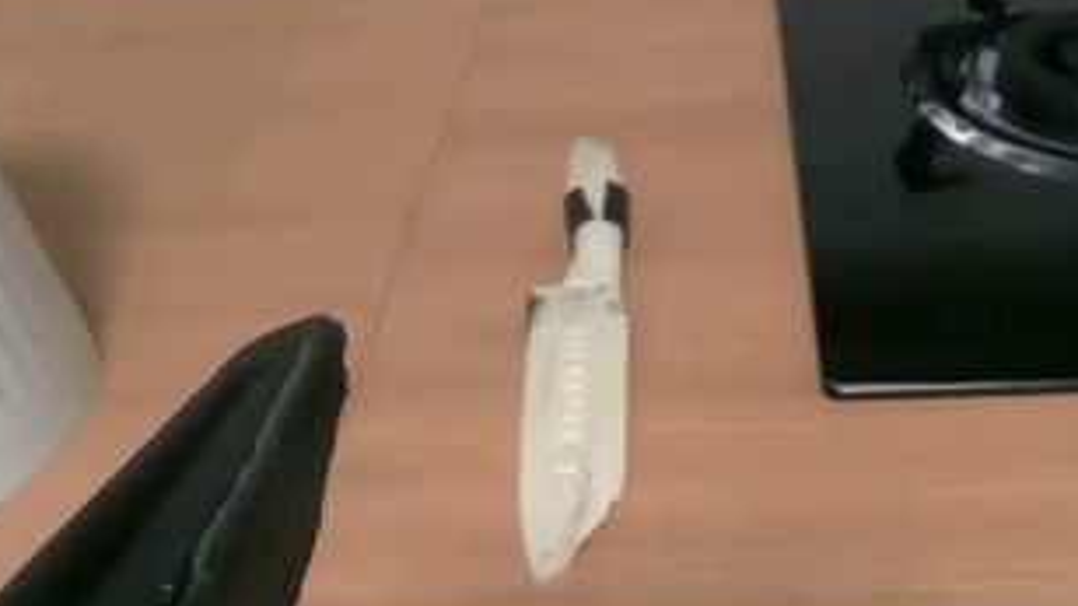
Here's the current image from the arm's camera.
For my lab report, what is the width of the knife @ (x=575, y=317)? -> approximately 0.039 m
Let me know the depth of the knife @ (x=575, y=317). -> approximately 0.471 m
